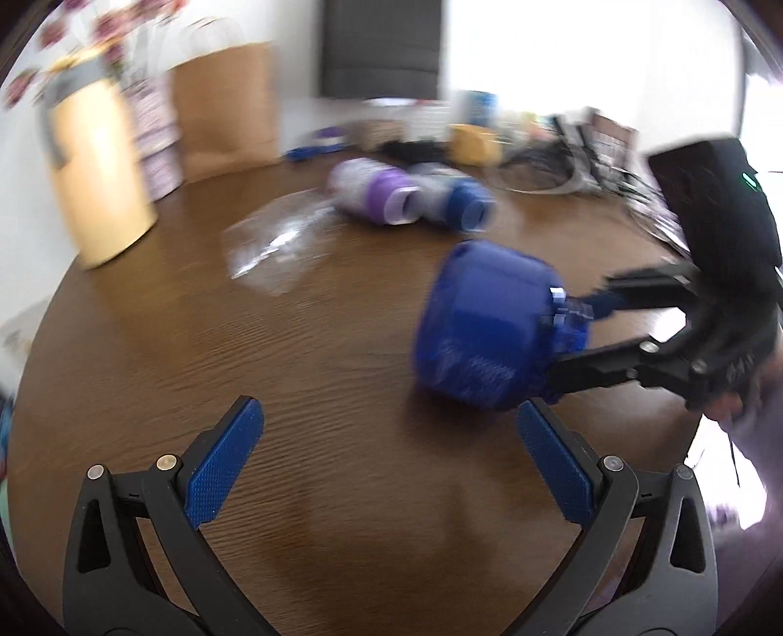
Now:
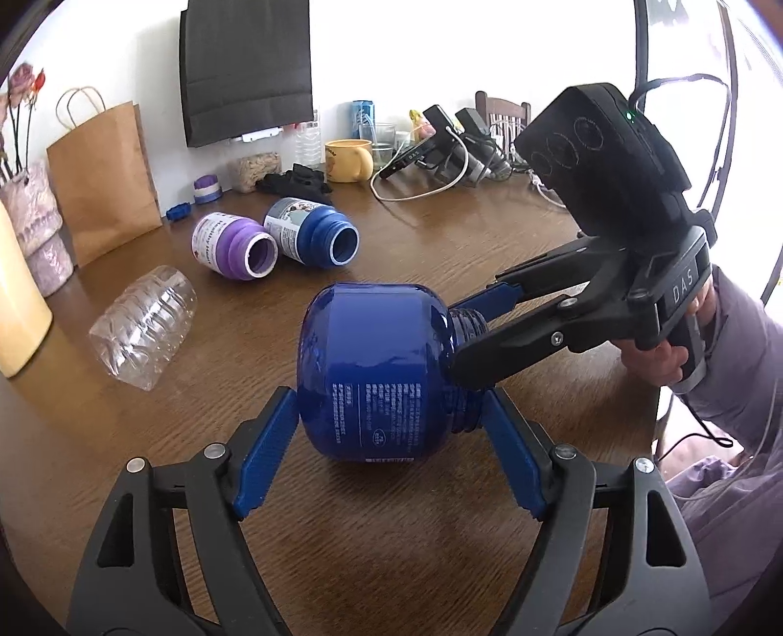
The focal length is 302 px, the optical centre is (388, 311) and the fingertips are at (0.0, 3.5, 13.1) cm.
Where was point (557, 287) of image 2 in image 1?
[654, 306]
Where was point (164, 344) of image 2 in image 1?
[303, 258]
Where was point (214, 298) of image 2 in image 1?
[348, 232]
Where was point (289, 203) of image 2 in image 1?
[429, 168]
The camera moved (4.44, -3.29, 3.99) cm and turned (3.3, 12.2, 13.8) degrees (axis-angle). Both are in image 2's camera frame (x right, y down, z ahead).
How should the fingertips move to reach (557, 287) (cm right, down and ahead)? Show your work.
In image 1: (654, 306)
Lens distortion: too large to triangulate
Depth by eye ≈ 16.0 cm
Right of the camera ≈ 10.1 cm
Down from the camera ≈ -1.4 cm
From the fingertips = (right, down, depth) - fingertips = (10.1, -1.4, 16.0) - (0.0, 3.5, 13.1) = (10.1, -4.9, 2.9) cm
Between the fingers? no
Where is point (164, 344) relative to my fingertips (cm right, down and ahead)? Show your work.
In image 1: (303, 258)
Lens distortion: too large to triangulate
Depth by eye ≈ 18.2 cm
Right of the camera ≈ -17.1 cm
Down from the camera ≈ 2.6 cm
From the fingertips = (right, down, depth) - fingertips = (-17.1, 2.6, 18.2) - (0.0, 3.5, 13.1) = (-17.1, -0.9, 5.1) cm
Between the fingers? no
